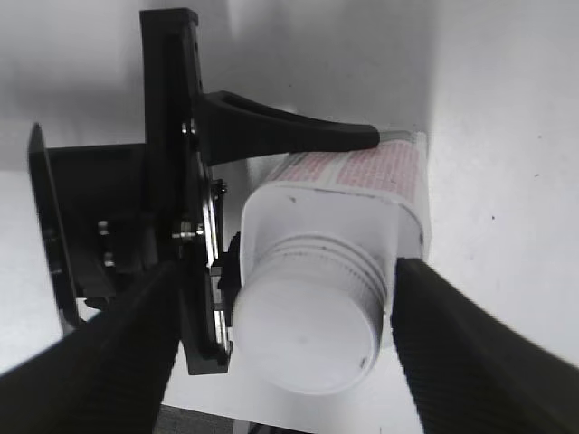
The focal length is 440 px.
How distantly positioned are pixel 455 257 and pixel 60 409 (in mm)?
191

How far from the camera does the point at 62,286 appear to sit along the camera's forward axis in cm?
11.8

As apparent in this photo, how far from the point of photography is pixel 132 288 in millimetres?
100

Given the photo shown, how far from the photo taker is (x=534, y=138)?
0.596 feet

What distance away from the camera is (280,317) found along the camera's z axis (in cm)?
10.5

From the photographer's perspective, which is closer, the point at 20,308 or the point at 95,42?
the point at 20,308

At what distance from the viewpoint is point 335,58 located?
0.19 metres

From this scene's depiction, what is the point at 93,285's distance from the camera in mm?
157

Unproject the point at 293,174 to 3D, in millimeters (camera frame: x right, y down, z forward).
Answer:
(1, -8, 138)

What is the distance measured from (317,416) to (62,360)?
25.6 cm

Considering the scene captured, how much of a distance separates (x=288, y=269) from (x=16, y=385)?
5.6 cm

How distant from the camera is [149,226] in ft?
0.49

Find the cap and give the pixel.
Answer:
(308, 330)

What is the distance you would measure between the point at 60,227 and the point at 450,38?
6.03 inches

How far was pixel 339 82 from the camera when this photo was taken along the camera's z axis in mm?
195

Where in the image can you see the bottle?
[348, 193]

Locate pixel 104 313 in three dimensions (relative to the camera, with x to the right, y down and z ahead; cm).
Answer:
(-3.8, 2.3, 9.0)

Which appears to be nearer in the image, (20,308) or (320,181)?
(20,308)

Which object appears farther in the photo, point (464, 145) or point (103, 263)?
point (464, 145)
